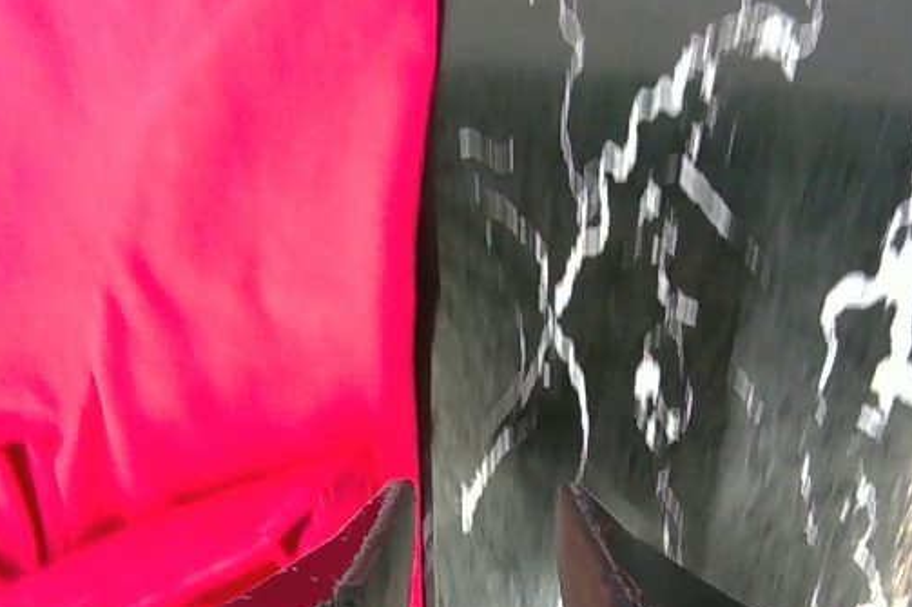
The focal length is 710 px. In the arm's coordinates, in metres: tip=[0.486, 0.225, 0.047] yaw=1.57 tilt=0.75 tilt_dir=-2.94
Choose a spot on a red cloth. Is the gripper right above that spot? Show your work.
Red cloth: pixel (164, 160)
Spot straight below the gripper: (509, 465)
Gap right in the picture ≈ -0.080 m
Gap up in the picture ≈ 0.076 m
Picture right, in the arm's axes = (cos(yaw), sin(yaw)) = (cos(1.57), sin(1.57)) = (0.001, 1.000)
Picture up, in the arm's axes = (-sin(yaw), cos(yaw)) = (-1.000, 0.001)
Move = gap right × picture right + gap up × picture up = -0.080 × (0.001, 1.000) + 0.076 × (-1.000, 0.001) = (-0.076, -0.080) m
Target = tip + move = (0.486, 0.225) + (-0.076, -0.080) = (0.410, 0.145) m
Length of the move = √((-0.076)² + (-0.080)²) = 0.110 m
Lined up (within 0.02 m)? 0.110 ≥ 0.02, so no
